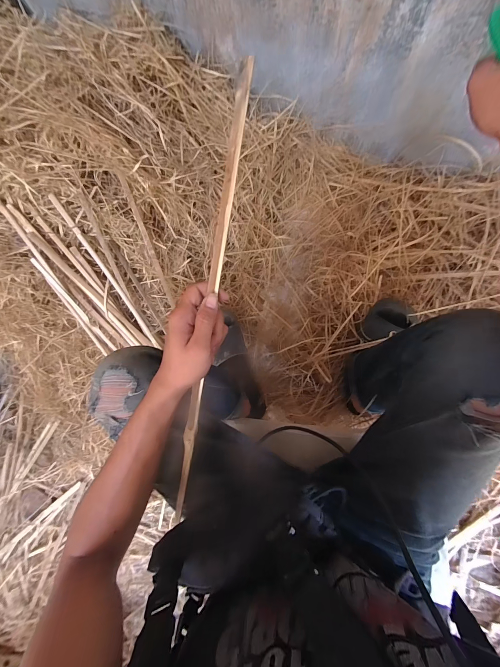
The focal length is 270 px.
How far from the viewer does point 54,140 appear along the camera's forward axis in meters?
0.536

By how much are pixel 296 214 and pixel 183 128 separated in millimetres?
394

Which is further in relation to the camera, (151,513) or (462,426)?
(151,513)

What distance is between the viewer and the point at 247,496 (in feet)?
1.468

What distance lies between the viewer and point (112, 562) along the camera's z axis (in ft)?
1.136

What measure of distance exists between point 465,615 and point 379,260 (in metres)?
0.638

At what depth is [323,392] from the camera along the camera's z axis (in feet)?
2.582

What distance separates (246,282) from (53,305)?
536 mm

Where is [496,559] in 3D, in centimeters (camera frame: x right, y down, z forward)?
(64.1, 58.6, 70.8)

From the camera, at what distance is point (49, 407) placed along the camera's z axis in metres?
0.875

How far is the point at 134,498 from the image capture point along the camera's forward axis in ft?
1.134

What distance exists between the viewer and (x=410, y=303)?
68.6 centimetres

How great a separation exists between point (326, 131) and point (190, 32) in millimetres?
387

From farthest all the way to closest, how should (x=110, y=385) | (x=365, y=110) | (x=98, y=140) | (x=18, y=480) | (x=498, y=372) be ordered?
(x=18, y=480)
(x=365, y=110)
(x=98, y=140)
(x=110, y=385)
(x=498, y=372)

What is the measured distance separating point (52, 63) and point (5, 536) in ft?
4.309

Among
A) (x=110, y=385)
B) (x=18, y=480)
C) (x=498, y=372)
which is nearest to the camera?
(x=498, y=372)

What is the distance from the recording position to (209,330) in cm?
31.6

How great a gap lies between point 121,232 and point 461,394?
697 mm

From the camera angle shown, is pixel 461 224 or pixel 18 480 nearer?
pixel 461 224

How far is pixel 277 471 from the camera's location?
476mm

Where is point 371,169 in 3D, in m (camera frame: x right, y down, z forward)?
(0.354, -0.480, 0.798)

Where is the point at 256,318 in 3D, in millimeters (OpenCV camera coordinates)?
(19, -48, 860)

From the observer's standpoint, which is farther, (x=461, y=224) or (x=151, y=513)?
(x=151, y=513)
